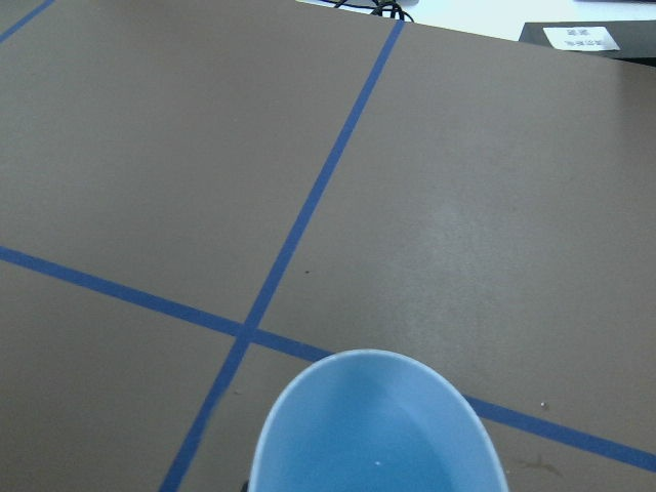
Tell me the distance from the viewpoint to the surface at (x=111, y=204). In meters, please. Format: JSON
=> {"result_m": 0.376}
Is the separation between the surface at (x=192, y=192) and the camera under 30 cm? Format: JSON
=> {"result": false}
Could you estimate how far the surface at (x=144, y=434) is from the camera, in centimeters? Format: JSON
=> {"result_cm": 27.6}
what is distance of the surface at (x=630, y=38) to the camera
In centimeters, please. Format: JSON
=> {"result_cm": 57.1}
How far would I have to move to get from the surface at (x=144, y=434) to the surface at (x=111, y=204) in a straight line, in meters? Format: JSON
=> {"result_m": 0.186}
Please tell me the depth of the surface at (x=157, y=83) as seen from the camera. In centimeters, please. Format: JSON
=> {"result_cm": 46.5}
